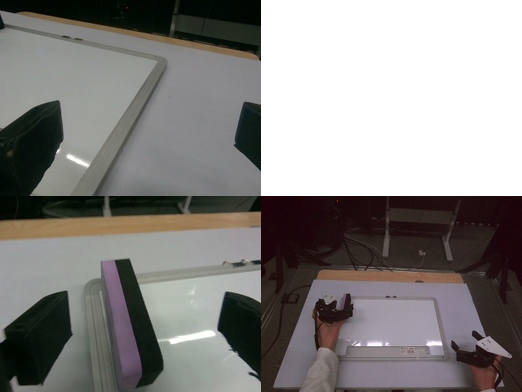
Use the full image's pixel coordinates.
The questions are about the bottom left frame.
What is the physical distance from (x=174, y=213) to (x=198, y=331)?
5.911 ft

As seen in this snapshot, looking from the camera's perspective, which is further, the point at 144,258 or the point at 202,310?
the point at 144,258

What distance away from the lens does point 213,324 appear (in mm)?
192

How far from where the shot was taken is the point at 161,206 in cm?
182.5

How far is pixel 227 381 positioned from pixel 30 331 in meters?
0.167

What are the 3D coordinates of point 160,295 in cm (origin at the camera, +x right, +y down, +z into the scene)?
(3.5, 0.1, 21.2)

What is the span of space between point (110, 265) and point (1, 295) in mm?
143

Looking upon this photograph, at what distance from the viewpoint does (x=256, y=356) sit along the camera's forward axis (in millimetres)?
76

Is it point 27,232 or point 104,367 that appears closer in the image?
point 104,367

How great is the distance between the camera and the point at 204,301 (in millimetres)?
212

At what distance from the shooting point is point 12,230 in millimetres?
322

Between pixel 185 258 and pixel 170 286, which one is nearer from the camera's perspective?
pixel 170 286

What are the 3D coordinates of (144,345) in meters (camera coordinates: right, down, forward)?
(0.009, 0.035, 0.118)

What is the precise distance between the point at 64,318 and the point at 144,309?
0.067 m

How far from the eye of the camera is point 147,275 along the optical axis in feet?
0.749

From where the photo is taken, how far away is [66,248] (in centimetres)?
26.8

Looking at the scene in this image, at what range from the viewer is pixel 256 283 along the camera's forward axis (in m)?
0.239
